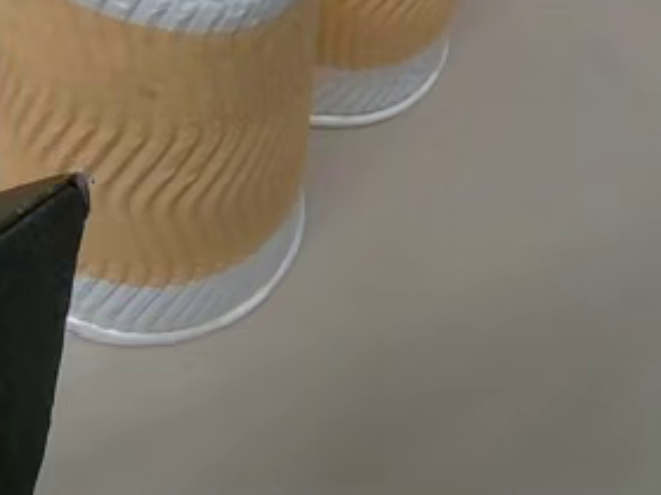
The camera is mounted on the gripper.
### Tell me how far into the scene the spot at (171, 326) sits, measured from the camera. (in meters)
0.194 m

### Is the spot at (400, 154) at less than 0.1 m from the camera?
Nope

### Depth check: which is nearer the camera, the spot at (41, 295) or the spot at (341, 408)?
The spot at (41, 295)

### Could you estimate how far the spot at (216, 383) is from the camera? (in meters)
0.193 m

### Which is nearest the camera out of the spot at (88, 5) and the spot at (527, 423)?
The spot at (88, 5)

